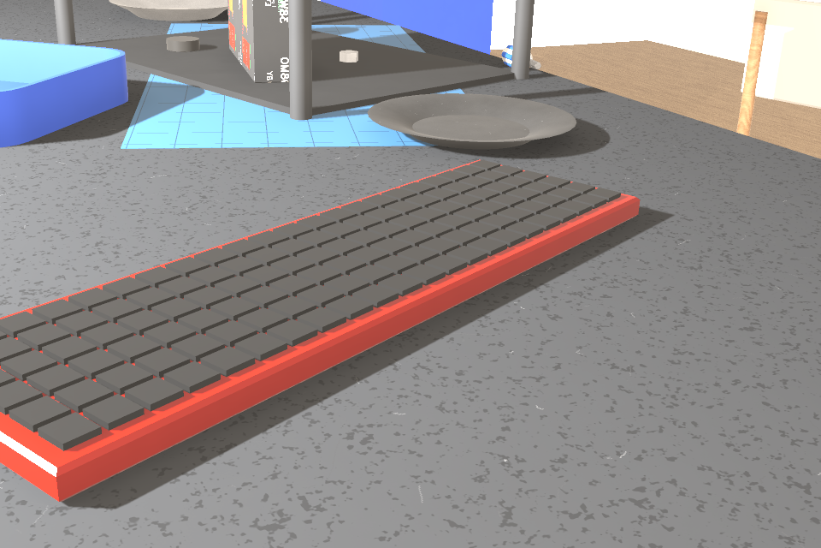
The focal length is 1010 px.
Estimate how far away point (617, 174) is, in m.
0.763
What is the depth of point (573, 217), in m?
0.618
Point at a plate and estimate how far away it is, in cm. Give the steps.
Position in the image: (471, 120)
Opposite edges: (373, 121), (575, 121)
Size in pixels = 575 − 373 = 202 px
Real size ≈ 17.1 cm
Distance from the camera = focal length × real size ÷ size in pixels = 1010 × 17.1 ÷ 202 = 85.5 cm
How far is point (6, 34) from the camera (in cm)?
125.5
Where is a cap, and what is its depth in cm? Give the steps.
Position in the image: (183, 44)
Opposite edges: (167, 44), (198, 44)
Size in pixels = 198 − 167 = 31 px
Real size ≈ 3.5 cm
Distance from the camera = focal length × real size ÷ size in pixels = 1010 × 3.5 ÷ 31 = 114.0 cm
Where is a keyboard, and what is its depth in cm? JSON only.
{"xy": [267, 314], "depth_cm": 46.7}
